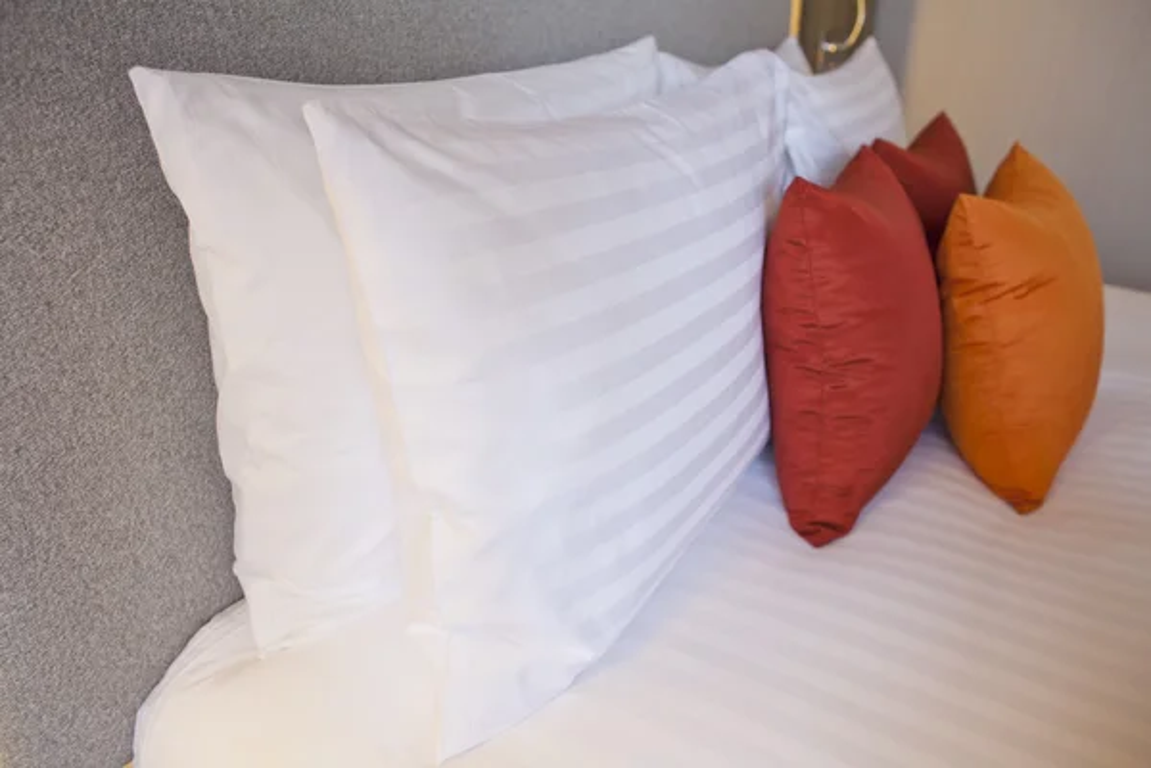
more distant: the white pillow located at (559, 363) or the dark red pillow located at (848, 344)	The dark red pillow.
measured depth of the surface at (100, 258)	90.2 cm.
line length the dark red pillow located at (848, 344) to the white pillow located at (559, 363)	38.0 cm.
viewer distance to the surface at (45, 525)	89.4 cm.
the surface at (229, 25) depth from viewpoint	95.4 cm.
measured distance the surface at (528, 196) to the surface at (100, 258)	34.2 cm.
the surface at (528, 196) camera depth	91.9 cm.
straight-line distance the surface at (45, 525) to the surface at (229, 25)	43.3 cm.
